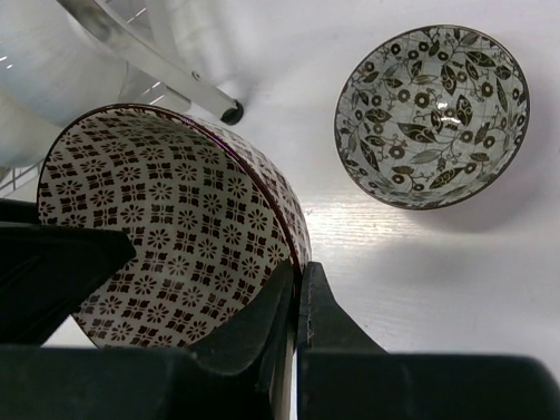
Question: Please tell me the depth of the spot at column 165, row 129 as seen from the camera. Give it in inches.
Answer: 6.3

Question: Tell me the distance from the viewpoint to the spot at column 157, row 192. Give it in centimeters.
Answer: 19.2

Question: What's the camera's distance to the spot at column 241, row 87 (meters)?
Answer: 0.405

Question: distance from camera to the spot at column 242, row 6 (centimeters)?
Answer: 42.1

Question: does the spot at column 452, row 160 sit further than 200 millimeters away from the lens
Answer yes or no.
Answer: Yes.

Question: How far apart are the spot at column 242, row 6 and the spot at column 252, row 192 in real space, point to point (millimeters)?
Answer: 301

